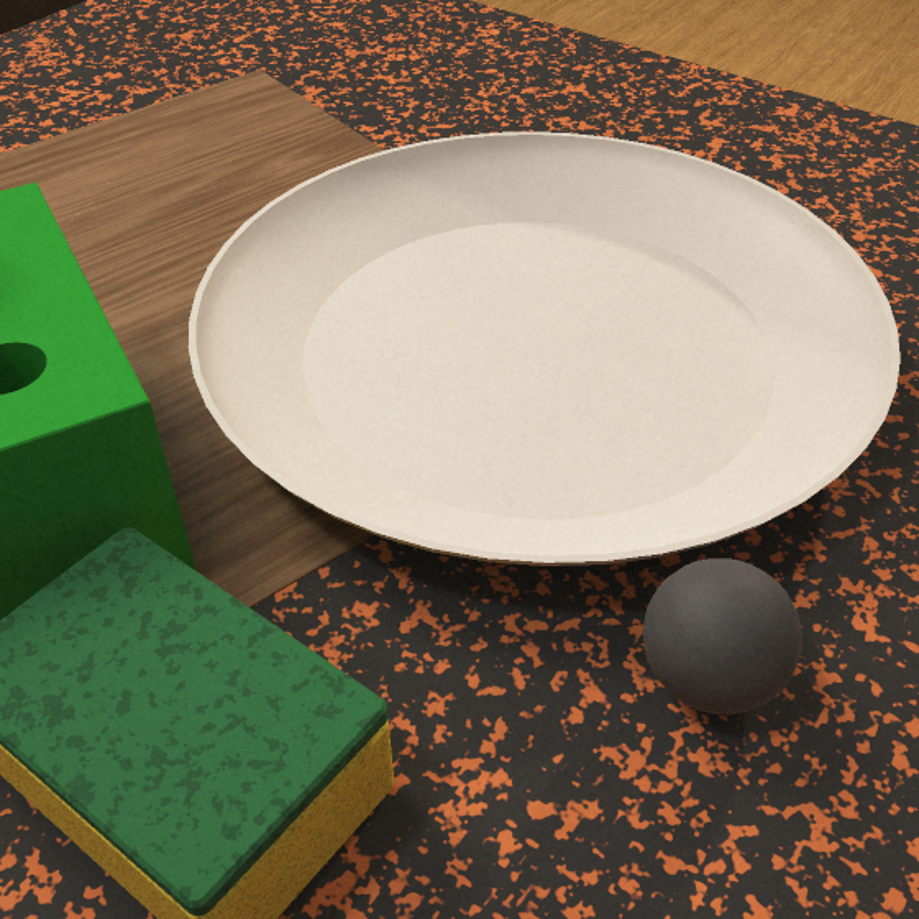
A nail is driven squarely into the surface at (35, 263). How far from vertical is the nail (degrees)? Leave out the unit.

0

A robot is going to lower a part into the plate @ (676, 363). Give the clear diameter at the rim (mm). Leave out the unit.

236

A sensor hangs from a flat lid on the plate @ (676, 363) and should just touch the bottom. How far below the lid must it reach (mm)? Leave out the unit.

22

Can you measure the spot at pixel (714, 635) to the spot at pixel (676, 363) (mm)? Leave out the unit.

146

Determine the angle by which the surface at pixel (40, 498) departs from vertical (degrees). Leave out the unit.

0

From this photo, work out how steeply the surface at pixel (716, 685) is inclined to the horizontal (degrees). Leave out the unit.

76

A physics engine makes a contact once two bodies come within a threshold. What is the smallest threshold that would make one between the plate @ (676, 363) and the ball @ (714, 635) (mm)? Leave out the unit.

6

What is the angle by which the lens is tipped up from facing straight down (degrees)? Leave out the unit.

46

